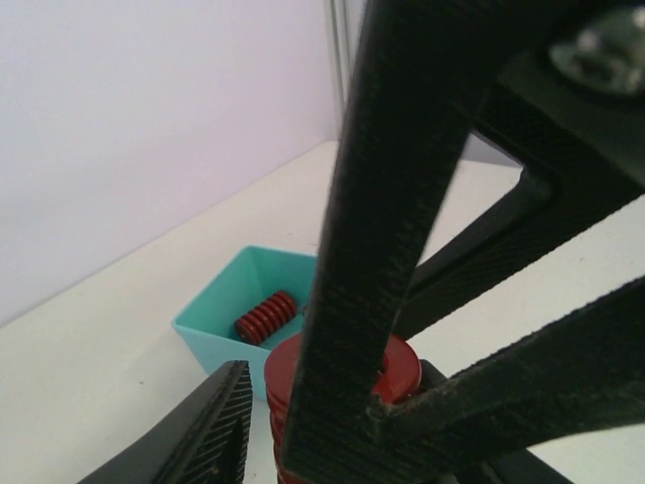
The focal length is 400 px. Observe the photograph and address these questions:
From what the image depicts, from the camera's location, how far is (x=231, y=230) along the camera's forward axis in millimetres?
517

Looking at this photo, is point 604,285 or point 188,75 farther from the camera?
point 188,75

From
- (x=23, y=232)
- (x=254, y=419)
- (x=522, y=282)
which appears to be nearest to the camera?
(x=254, y=419)

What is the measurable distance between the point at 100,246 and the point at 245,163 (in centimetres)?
24.3

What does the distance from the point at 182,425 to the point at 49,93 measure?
458 millimetres

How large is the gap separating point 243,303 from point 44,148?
0.271 metres

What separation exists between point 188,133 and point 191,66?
0.085 metres

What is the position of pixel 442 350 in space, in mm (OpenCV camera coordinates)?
(99, 84, 319)

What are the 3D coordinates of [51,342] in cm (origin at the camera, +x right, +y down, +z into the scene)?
(-26.3, 9.4, 38.3)

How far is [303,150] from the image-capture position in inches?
28.12

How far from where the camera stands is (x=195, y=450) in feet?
0.204

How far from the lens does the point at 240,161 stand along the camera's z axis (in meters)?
0.608

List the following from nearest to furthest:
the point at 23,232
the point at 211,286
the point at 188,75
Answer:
the point at 211,286, the point at 23,232, the point at 188,75

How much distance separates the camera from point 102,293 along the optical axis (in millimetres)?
437

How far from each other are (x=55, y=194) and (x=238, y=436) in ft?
1.452

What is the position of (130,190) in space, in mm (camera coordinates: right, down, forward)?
(-236, -70, 487)

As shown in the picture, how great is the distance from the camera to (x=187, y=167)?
53.9cm

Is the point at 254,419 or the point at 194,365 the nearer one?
the point at 254,419

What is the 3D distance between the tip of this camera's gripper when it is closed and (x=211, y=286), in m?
0.235

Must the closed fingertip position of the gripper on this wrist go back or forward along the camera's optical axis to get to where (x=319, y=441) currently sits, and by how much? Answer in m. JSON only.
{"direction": "back", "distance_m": 0.036}

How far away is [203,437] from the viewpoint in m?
0.066

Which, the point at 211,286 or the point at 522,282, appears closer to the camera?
the point at 211,286

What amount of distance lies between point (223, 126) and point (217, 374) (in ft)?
1.761

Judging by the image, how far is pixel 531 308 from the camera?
1.126 ft

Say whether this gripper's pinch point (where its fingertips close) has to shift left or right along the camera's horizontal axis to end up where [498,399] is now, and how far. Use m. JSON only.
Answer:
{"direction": "right", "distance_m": 0.020}

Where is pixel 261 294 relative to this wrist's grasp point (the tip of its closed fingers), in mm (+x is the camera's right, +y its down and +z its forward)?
(-57, 12, 281)

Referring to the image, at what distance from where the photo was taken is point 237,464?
0.086m
